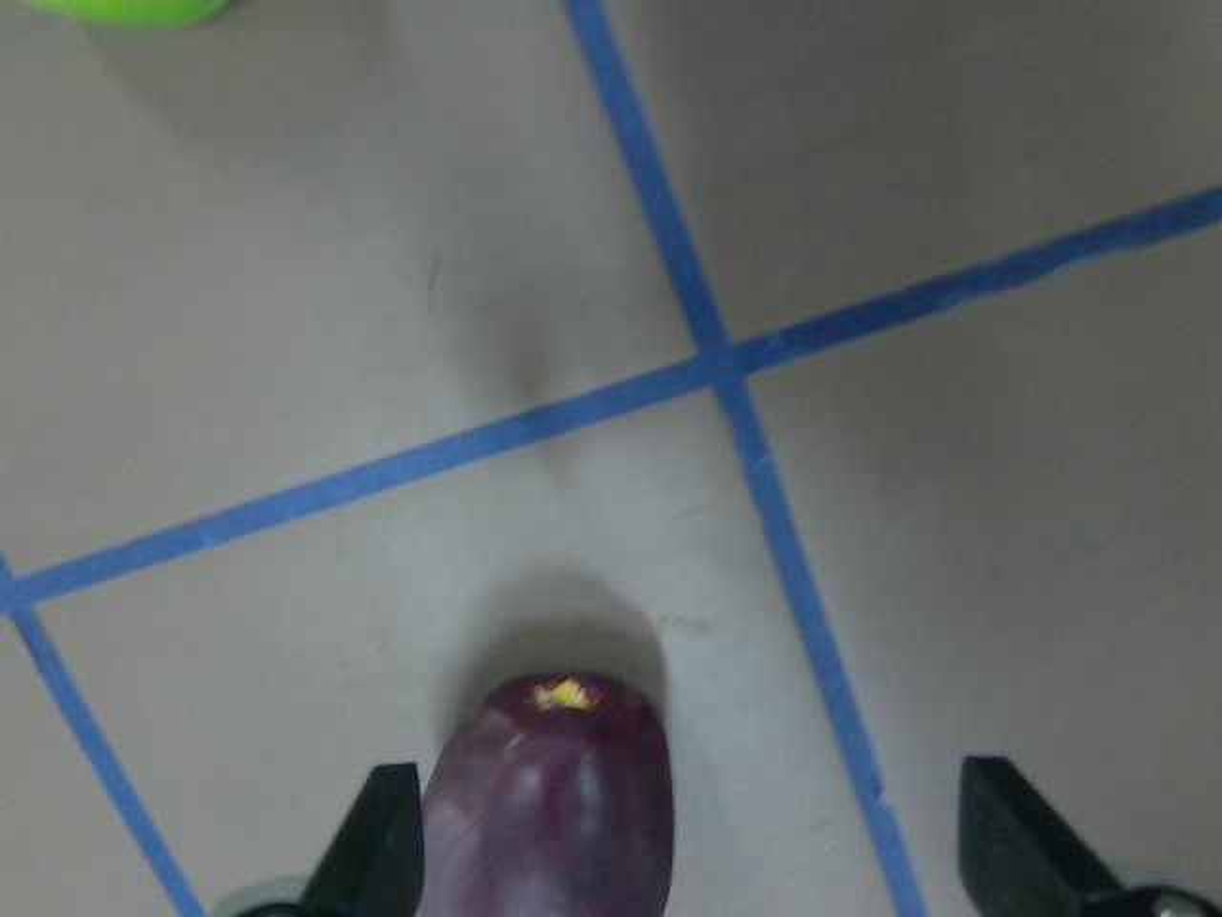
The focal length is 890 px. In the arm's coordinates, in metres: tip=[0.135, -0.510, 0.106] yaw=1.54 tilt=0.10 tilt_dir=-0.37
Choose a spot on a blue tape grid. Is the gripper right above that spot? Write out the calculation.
Blue tape grid: pixel (722, 363)
Where the gripper would land: (671, 572)
Offset right in the image ≈ 0.015 m
Offset up in the image ≈ 0.064 m
Image right, in the arm's axes = (cos(yaw), sin(yaw)) = (cos(1.54), sin(1.54)) = (0.031, 1.000)
Image up, in the arm's axes = (-sin(yaw), cos(yaw)) = (-1.000, 0.031)
Move = offset right × image right + offset up × image up = 0.015 × (0.031, 1.000) + 0.064 × (-1.000, 0.031) = (-0.064, 0.017) m
Goal = tip + move = (0.135, -0.510) + (-0.064, 0.017) = (0.071, -0.493) m
Distance to move = √((-0.064)² + 0.017²) = 0.066 m
Lined up (within 0.02 m)? 0.066 ≥ 0.02, so no
